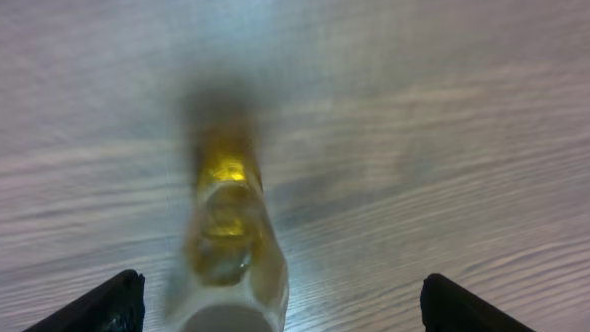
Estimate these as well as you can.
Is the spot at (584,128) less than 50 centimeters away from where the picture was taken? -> yes
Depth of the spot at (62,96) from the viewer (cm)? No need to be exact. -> 20 centimeters
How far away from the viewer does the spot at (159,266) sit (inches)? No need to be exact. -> 9 inches
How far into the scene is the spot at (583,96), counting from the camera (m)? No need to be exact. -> 0.27 meters
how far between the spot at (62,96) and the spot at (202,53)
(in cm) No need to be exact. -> 9 centimeters
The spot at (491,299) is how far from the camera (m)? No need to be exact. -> 0.31 meters
